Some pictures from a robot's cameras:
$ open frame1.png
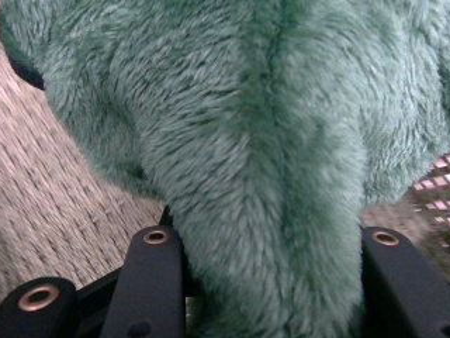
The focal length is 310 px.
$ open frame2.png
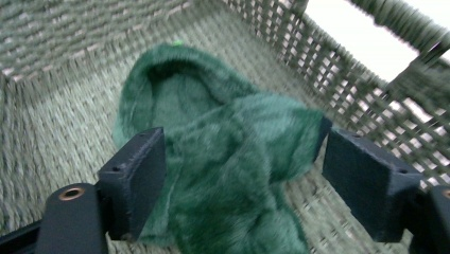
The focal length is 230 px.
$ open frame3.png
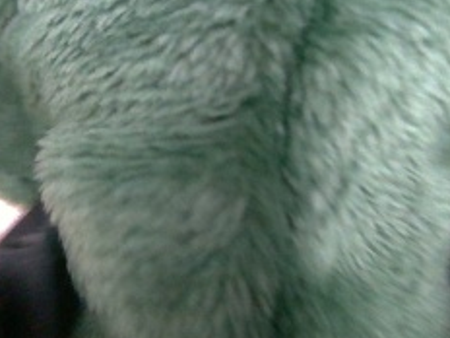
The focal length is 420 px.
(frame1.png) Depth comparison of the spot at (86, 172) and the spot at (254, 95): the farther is the spot at (86, 172).
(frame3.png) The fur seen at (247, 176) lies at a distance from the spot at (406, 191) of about 1 inch.
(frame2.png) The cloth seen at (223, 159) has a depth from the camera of 6 inches.
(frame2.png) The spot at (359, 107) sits 7 inches from the camera.
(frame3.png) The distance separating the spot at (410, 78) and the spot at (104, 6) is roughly 2 inches.
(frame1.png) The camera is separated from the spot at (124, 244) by 8 inches.
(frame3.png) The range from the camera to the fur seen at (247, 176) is 3 inches.
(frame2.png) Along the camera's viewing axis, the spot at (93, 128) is 9 inches out.
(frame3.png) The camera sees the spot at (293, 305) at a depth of 3 inches.
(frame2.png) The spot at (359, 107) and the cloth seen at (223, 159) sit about 5 inches from each other.
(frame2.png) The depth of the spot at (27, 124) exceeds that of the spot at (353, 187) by 6 inches.
